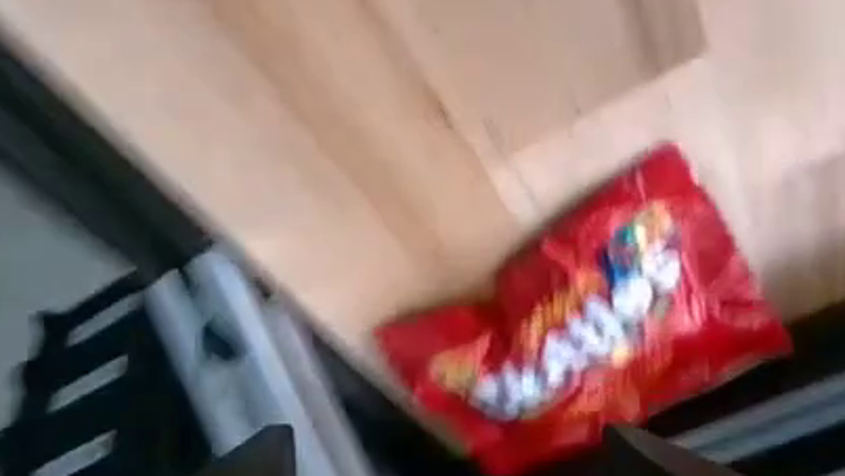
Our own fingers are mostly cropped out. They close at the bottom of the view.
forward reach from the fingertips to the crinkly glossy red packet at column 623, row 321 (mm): 42
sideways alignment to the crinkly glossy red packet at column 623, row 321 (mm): 39 right
